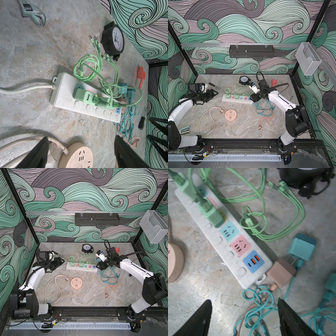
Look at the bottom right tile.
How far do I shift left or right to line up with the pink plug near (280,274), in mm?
right by 74
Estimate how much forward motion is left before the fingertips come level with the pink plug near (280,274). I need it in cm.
8.7
